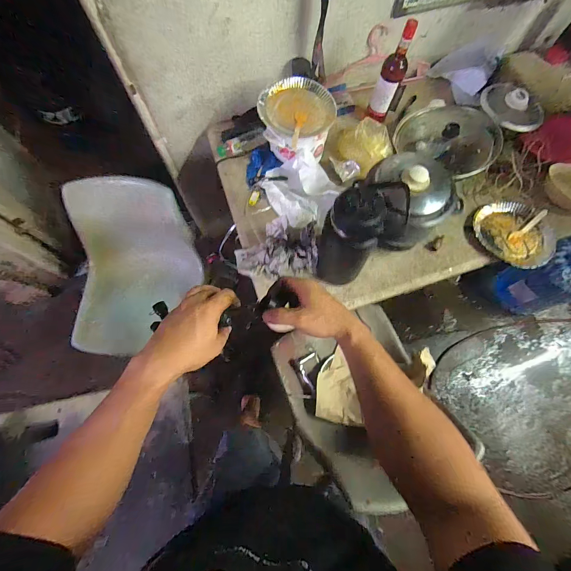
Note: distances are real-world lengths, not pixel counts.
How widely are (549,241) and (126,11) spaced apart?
1253mm

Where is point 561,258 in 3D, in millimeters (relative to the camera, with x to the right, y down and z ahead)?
(1151, -115, 1245)

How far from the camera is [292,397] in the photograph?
102.2cm

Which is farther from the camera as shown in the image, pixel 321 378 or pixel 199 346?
pixel 321 378

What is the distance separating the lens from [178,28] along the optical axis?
30.23 inches

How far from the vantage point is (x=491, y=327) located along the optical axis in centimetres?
154.2

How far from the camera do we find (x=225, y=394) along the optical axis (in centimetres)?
137.5

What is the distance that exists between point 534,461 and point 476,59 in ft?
5.59

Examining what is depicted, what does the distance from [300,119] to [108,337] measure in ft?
3.43

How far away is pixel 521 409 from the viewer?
142.3cm

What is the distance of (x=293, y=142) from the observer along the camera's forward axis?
865mm

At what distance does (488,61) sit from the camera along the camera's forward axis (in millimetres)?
1115

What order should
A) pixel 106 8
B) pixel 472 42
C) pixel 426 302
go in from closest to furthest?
pixel 106 8 < pixel 472 42 < pixel 426 302

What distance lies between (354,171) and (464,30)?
65.4cm

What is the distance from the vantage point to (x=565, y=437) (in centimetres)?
133.8

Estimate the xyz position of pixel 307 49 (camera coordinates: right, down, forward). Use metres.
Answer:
(0.067, -0.712, 0.902)

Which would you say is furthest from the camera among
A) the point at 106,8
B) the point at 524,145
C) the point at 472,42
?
the point at 472,42

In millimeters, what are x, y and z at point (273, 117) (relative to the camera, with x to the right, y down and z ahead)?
(-35, -484, 861)

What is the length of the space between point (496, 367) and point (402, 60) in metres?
1.41

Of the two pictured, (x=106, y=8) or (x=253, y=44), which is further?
(x=253, y=44)

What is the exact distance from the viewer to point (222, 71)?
90.9 cm

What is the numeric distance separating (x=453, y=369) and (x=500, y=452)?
411 millimetres

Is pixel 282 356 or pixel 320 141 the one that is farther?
pixel 282 356
